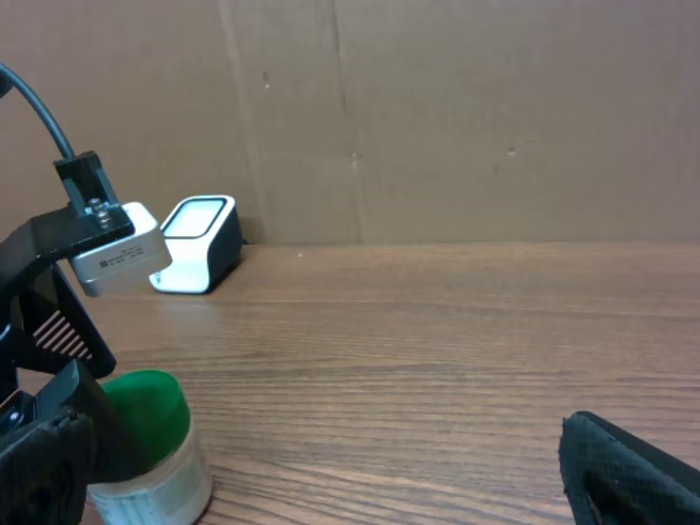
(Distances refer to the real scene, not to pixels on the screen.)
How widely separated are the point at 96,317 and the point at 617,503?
59.1 centimetres

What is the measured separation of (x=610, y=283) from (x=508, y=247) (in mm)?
131

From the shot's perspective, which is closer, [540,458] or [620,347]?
[540,458]

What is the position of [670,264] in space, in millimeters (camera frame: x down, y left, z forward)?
(2, -342, 512)

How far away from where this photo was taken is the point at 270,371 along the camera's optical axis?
424 millimetres

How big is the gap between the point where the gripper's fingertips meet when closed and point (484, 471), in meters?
0.25

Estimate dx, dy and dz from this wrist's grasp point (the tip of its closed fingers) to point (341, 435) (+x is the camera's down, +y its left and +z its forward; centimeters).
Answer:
(9.2, 0.3, 25.1)

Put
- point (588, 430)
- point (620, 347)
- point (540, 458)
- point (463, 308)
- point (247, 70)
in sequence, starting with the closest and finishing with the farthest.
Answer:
point (588, 430) < point (540, 458) < point (620, 347) < point (463, 308) < point (247, 70)

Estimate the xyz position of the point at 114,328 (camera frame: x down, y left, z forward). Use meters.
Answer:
(0.075, 0.267, 0.526)

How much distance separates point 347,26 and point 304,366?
1.278 ft

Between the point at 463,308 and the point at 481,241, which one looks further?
the point at 481,241

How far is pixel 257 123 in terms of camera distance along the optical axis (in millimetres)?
627

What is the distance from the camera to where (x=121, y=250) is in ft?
0.69

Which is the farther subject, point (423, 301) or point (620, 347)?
point (423, 301)

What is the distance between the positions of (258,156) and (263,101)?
75 mm

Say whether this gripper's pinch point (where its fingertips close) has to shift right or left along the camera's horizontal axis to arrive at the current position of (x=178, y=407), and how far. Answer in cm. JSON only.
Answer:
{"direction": "left", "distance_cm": 9.6}

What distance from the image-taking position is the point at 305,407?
1.233ft

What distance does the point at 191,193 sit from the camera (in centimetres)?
70.4

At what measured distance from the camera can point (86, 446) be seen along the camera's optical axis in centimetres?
9.2

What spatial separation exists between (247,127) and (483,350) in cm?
42.4

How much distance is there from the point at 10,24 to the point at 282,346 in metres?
0.64

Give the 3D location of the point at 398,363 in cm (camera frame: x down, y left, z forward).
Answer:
(8.8, -4.2, 41.3)

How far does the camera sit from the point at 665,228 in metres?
0.56

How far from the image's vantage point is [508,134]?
1.822 feet

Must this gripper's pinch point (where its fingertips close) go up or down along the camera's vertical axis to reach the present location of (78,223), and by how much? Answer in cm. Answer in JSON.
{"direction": "up", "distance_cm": 5.2}

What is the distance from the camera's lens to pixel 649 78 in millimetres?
496

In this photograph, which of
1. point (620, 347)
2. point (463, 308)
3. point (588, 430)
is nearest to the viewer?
point (588, 430)
